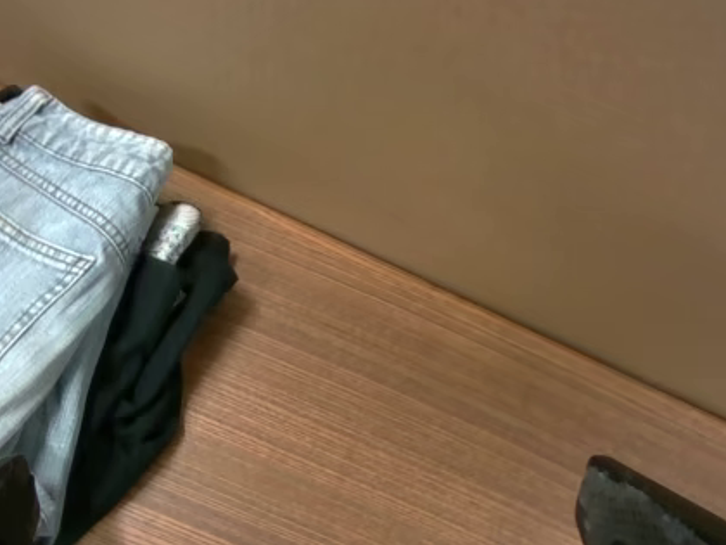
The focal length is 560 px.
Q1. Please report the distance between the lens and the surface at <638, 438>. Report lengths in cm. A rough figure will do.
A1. The surface at <638, 438> sits 45 cm from the camera.

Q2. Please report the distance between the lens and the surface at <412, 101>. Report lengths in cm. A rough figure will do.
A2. The surface at <412, 101> sits 32 cm from the camera.

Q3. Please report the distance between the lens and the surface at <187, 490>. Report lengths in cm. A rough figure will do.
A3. The surface at <187, 490> sits 35 cm from the camera.

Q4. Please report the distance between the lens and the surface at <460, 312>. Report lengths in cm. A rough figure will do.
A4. The surface at <460, 312> sits 46 cm from the camera.

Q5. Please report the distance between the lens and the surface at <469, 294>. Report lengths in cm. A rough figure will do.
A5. The surface at <469, 294> sits 46 cm from the camera.

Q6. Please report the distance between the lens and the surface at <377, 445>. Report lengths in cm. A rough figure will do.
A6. The surface at <377, 445> sits 40 cm from the camera.

